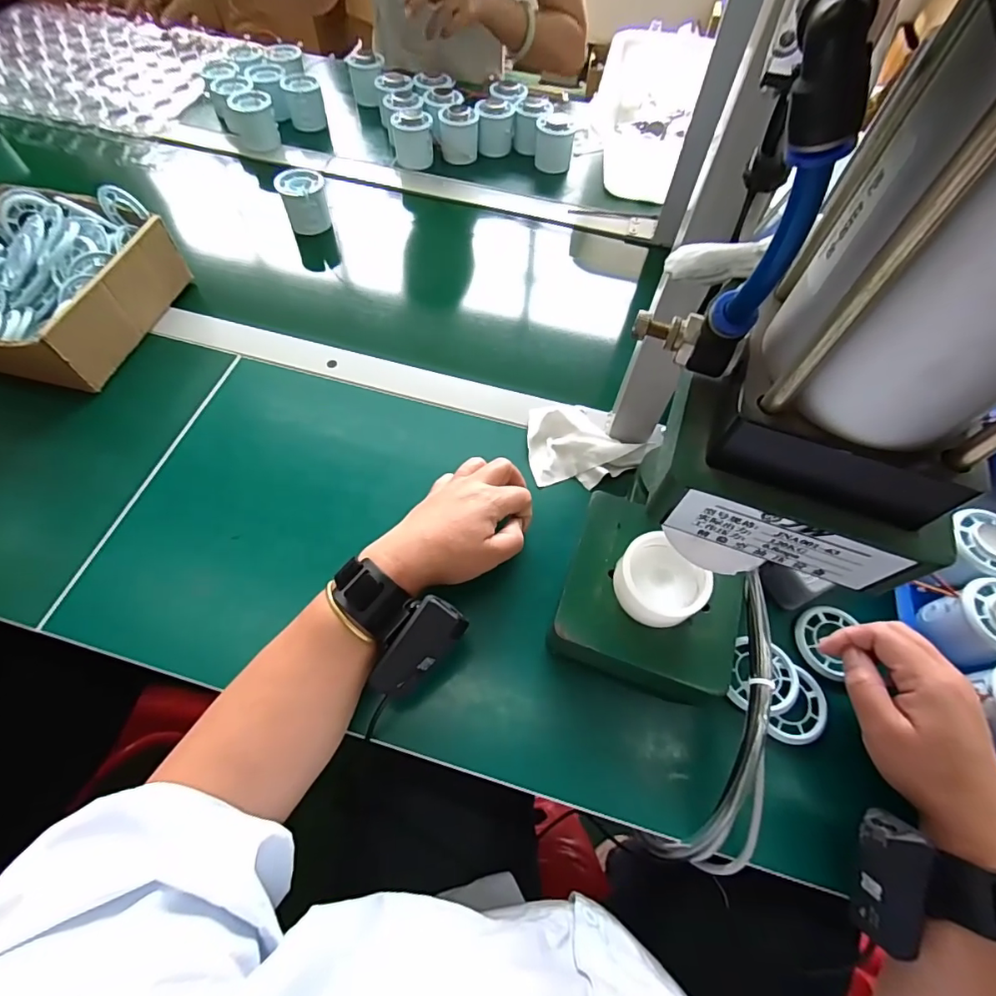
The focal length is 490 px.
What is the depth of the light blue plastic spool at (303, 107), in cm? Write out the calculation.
Opposite edges: (297, 74), (314, 133)
Real span ≈ 9.2 cm
Span in the image = √((314 - 297)² + (133 - 74)²) = 61 px
Depth = focal length × real span / span in the image = 490 × 9.2 / 61 = 73.9 cm
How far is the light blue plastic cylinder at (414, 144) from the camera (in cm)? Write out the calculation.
Opposite edges: (411, 109), (412, 170)
Real span ≈ 8.5 cm
Span in the image = √((412 - 411)² + (170 - 109)²) = 61 px
Depth = focal length × real span / span in the image = 490 × 8.5 / 61 = 68.3 cm
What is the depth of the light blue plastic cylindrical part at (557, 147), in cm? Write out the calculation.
Opposite edges: (556, 112), (552, 175)
Real span ≈ 8.9 cm
Span in the image = √((556 - 552)² + (175 - 112)²) = 63 px
Depth = focal length × real span / span in the image = 490 × 8.9 / 63 = 69.2 cm
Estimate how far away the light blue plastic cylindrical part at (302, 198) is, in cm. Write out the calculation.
Opposite edges: (291, 169), (319, 235)
Real span ≈ 8.9 cm
Span in the image = √((319 - 291)² + (235 - 169)²) = 72 px
Depth = focal length × real span / span in the image = 490 × 8.9 / 72 = 60.6 cm
